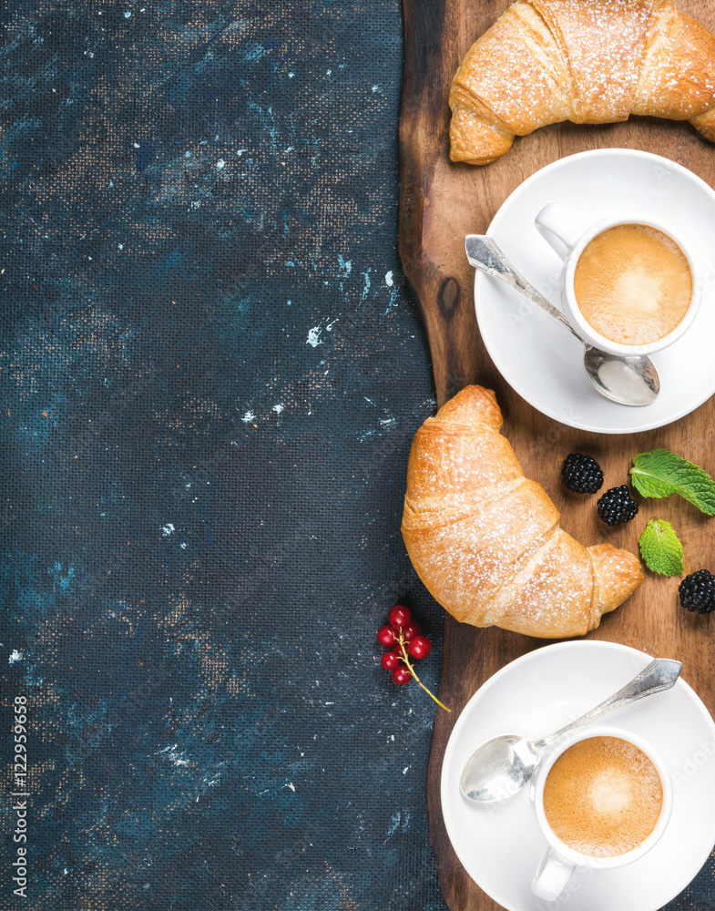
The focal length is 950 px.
Measure the width of the baked croissant crust at (500, 532) from the image. No need to be exact.
Roughly 7 cm

Measure the width of the red currant cluster at (403, 647) from the image. No need to be exact.
Roughly 3 cm

Measure the width of the espresso coffee at (633, 284) from the image. No need to be exact.
Roughly 6 cm

